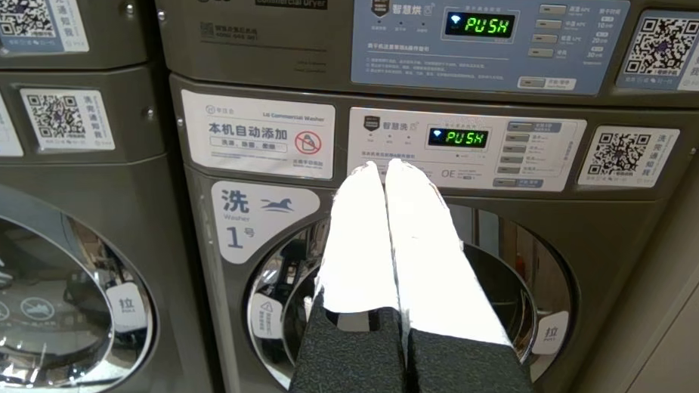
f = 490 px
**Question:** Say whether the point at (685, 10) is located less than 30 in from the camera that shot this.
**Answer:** Yes.

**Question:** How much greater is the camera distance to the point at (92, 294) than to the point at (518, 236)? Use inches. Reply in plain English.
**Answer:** The extra depth of the point at (92, 294) over the point at (518, 236) is 4.7 in.

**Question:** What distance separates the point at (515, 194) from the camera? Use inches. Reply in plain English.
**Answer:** In camera coordinates, the point at (515, 194) has a depth of 25.4 in.

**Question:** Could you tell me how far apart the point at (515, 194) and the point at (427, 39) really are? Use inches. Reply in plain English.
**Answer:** The Euclidean distance from the point at (515, 194) to the point at (427, 39) measures 9.6 in.

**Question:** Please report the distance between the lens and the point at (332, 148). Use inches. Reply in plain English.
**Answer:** The camera depth at the point at (332, 148) is 24.0 in.

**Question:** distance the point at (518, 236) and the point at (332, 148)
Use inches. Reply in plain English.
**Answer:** The segment joining the point at (518, 236) and the point at (332, 148) has a length of 11.7 in.

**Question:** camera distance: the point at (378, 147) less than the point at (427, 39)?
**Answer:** No.

